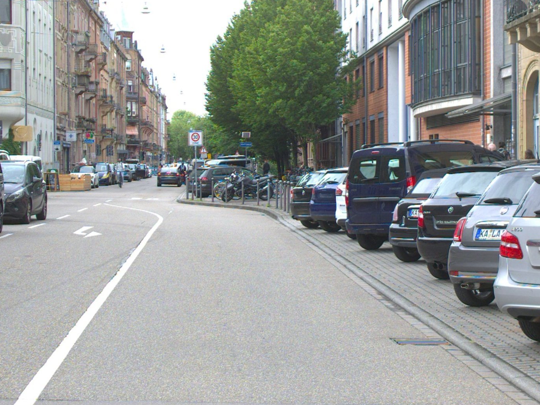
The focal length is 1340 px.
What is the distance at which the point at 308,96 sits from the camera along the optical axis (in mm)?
67982

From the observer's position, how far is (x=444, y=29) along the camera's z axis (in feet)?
154

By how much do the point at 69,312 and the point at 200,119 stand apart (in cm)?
4547

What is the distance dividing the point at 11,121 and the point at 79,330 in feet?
161

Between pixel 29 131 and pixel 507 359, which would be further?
pixel 29 131

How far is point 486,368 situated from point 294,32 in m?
57.0

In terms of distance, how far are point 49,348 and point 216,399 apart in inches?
105

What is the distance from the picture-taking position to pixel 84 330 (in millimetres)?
12385

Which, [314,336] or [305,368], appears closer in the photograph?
[305,368]

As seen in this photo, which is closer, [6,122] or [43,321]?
[43,321]

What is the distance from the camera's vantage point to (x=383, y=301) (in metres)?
15.7

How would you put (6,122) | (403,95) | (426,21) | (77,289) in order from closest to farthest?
(77,289) < (426,21) < (403,95) < (6,122)

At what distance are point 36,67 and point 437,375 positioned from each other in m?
67.6

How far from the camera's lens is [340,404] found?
8.92 metres

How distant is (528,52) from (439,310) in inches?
984

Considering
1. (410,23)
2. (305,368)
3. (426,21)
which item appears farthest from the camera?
(410,23)

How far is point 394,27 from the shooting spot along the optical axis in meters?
67.2

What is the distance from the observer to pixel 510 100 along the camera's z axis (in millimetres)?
40228

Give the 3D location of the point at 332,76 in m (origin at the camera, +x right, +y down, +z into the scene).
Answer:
(3.37, -6.71, 71.49)

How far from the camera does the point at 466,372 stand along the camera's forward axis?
1041 cm

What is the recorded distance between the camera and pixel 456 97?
1797 inches

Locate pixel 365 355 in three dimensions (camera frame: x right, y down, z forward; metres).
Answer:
(0.80, 1.27, 11.18)

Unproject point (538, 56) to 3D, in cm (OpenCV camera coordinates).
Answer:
(740, -402, 3711)
